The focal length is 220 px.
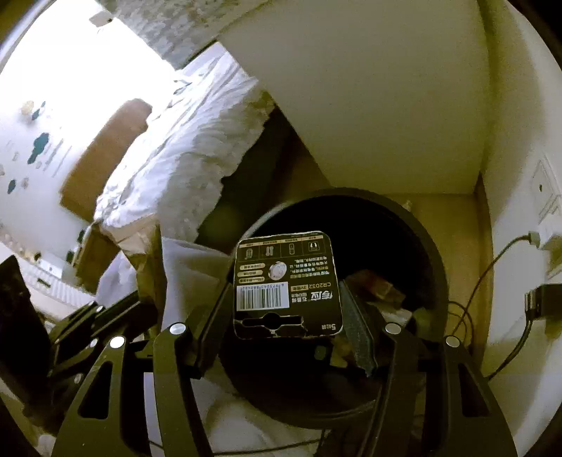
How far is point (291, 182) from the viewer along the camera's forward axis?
0.981m

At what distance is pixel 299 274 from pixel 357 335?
0.160ft

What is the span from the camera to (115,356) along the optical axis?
0.051 metres

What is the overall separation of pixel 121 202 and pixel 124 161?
0.826 meters

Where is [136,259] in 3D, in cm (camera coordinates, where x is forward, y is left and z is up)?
(10.3, 8.3, -1.4)

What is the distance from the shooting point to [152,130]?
176.3 centimetres

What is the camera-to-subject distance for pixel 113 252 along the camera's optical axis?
1.685 meters

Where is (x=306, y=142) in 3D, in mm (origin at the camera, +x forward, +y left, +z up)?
(629, -73, 285)

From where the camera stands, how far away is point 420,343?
6.8 centimetres

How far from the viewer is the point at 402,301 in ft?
1.067

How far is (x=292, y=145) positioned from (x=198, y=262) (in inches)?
36.81

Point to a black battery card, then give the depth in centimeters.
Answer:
(286,281), 12.0 centimeters

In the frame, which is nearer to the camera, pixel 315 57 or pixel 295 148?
pixel 315 57

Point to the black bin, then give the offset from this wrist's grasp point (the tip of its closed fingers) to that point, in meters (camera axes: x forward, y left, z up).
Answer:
(423,249), offset (0.046, -0.132, 0.023)

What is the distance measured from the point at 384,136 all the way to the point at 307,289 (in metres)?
0.553

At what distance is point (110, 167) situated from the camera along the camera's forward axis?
5.807ft

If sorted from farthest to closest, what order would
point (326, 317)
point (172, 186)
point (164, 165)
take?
point (164, 165) > point (172, 186) > point (326, 317)

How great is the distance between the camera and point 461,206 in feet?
1.791

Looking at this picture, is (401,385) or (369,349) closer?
(401,385)
